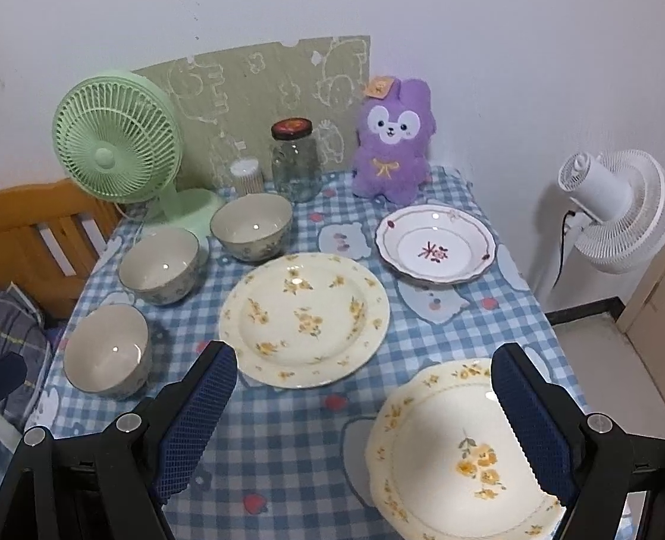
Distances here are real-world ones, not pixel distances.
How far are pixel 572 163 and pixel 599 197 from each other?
9.0cm

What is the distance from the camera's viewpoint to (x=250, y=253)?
0.502 metres

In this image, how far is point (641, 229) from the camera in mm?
524

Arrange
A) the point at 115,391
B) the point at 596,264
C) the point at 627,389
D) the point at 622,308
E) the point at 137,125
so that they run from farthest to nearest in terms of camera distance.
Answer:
1. the point at 622,308
2. the point at 627,389
3. the point at 596,264
4. the point at 137,125
5. the point at 115,391

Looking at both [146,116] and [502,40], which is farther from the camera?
[502,40]

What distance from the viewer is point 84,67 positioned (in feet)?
1.649

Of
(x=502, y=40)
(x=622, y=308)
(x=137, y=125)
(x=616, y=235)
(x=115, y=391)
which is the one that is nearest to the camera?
(x=115, y=391)

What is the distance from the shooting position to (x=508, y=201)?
0.804m

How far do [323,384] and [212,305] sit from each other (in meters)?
0.217

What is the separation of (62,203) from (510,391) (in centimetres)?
89.8

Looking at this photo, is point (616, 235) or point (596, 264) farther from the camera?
point (596, 264)

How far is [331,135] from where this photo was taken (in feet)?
2.203

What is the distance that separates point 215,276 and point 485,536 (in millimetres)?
487

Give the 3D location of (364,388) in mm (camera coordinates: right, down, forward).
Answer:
(33, 131, 389)

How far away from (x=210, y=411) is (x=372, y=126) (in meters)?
0.577

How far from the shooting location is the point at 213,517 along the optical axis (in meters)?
0.290

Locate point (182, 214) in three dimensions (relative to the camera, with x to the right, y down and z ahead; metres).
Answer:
(-0.277, -0.097, 0.631)

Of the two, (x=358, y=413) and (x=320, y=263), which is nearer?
(x=358, y=413)

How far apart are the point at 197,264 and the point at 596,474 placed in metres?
0.496

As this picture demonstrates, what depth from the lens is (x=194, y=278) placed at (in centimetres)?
48.9

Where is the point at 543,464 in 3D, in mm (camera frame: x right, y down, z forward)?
(50, 49, 69)

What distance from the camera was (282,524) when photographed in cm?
28.6

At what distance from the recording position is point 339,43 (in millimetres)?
547
